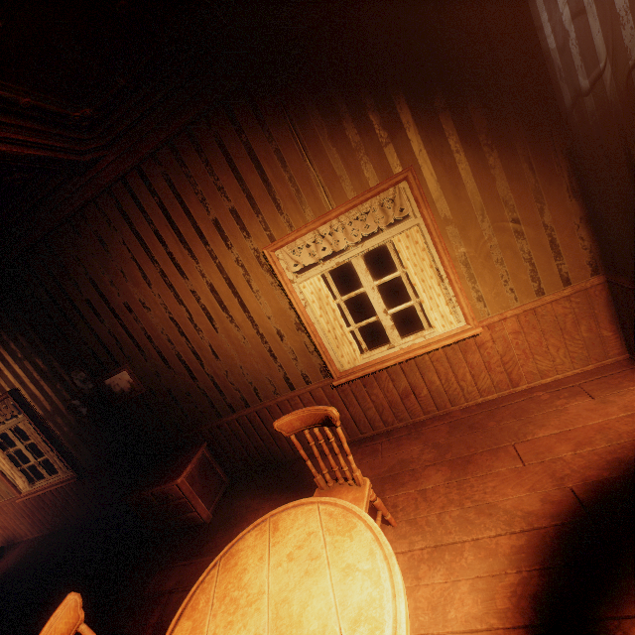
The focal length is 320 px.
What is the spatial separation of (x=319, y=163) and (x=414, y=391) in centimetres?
250

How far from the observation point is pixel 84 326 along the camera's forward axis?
4.00 metres

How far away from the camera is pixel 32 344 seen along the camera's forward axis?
4.25 meters

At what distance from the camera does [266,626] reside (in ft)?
5.08

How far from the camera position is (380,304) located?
3.24m

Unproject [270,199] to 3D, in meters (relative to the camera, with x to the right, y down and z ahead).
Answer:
(-0.46, -1.14, 3.08)

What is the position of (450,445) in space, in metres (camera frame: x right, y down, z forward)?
(1.28, 1.23, 3.04)

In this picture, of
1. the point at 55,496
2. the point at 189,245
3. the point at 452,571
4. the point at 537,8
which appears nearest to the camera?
the point at 452,571

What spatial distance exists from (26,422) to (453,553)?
5854 millimetres

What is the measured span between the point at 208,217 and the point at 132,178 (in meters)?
0.88

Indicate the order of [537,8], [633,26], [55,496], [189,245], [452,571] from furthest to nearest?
[55,496]
[189,245]
[537,8]
[452,571]
[633,26]

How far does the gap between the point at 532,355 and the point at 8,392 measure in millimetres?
6697

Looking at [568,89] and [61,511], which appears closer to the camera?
[568,89]

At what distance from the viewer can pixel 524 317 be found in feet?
9.84

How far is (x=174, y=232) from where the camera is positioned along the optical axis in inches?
133

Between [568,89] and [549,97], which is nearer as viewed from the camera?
[568,89]

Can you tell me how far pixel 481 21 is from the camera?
7.80 feet

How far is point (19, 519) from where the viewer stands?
565cm

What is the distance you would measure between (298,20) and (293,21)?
41mm

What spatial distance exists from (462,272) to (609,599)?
7.63 feet

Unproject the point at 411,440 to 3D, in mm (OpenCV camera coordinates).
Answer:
(994, 1299, 3365)

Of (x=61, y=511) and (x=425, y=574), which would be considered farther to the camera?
(x=61, y=511)

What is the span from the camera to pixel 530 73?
95.7 inches
